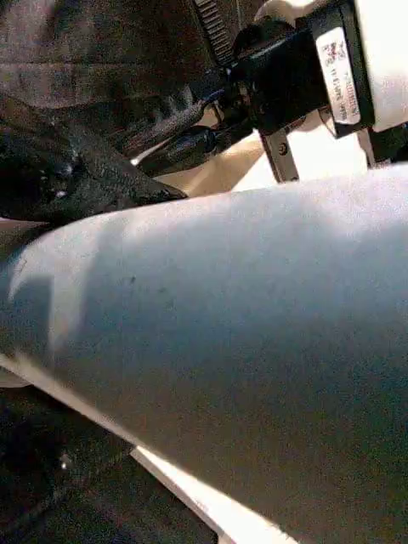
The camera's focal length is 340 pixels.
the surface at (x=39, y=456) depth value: 6.8 cm.
